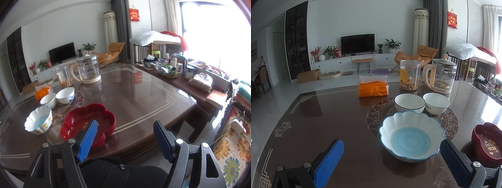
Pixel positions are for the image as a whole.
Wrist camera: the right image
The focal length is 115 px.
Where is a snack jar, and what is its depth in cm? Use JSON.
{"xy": [410, 74], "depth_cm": 57.6}
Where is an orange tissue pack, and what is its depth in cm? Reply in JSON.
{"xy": [373, 88], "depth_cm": 54.2}
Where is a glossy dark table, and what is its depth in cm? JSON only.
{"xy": [324, 128], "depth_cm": 36.1}
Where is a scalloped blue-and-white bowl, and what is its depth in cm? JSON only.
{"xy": [411, 137], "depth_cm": 33.0}
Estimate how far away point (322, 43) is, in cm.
225.7
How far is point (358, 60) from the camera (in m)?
2.47
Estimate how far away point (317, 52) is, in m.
2.32
